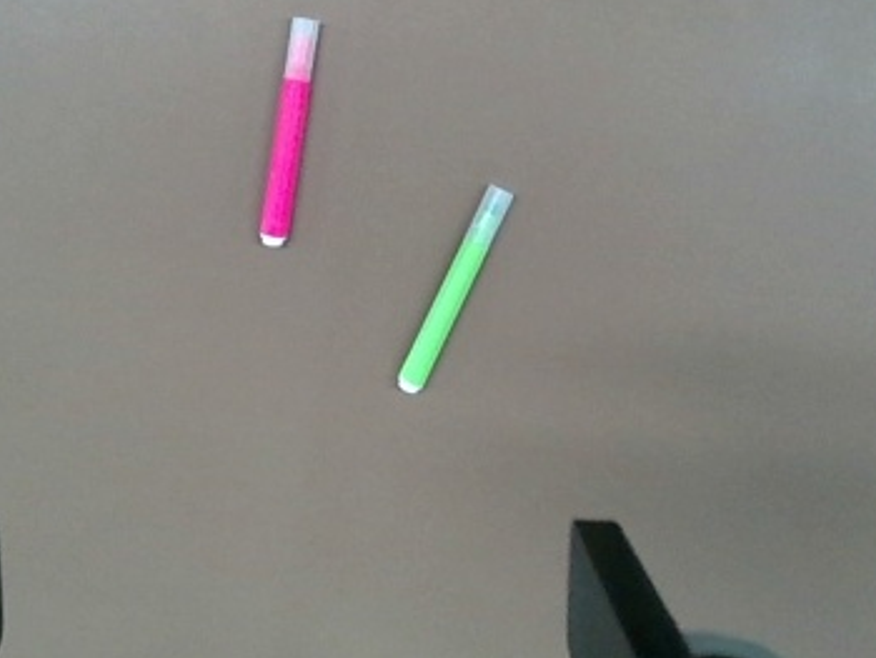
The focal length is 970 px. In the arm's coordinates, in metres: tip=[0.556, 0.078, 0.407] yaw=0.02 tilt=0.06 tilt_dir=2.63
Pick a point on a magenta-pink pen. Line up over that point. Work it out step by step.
Magenta-pink pen: at (306, 31)
Spot straight below the gripper: (368, 232)
Gap right in the picture ≈ -0.033 m
Gap up in the picture ≈ 0.117 m
Picture right, in the arm's axes = (cos(yaw), sin(yaw)) = (cos(0.02), sin(0.02)) = (1.000, 0.020)
Picture up, in the arm's axes = (-sin(yaw), cos(yaw)) = (-0.020, 1.000)
Move = gap right · picture right + gap up · picture up = -0.033 · (1.000, 0.020) + 0.117 · (-0.020, 1.000) = (-0.035, 0.116) m
New position = tip + move = (0.556, 0.078) + (-0.035, 0.116) = (0.521, 0.194) m
Distance to move = √((-0.035)² + 0.116²) = 0.121 m
Lined up to begin with (within 0.02 m)? 0.121 ≥ 0.02, so no
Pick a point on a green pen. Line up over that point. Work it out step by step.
Green pen: at (494, 206)
Spot straight below the gripper: (368, 232)
Gap right in the picture ≈ 0.073 m
Gap up in the picture ≈ 0.015 m
Picture right, in the arm's axes = (cos(yaw), sin(yaw)) = (cos(0.02), sin(0.02)) = (1.000, 0.020)
Picture up, in the arm's axes = (-sin(yaw), cos(yaw)) = (-0.020, 1.000)
Move = gap right · picture right + gap up · picture up = 0.073 · (1.000, 0.020) + 0.015 · (-0.020, 1.000) = (0.073, 0.016) m
New position = tip + move = (0.556, 0.078) + (0.073, 0.016) = (0.629, 0.094) m
Distance to move = √(0.073² + 0.016²) = 0.075 m
Lined up to begin with (within 0.02 m)? 0.075 ≥ 0.02, so no
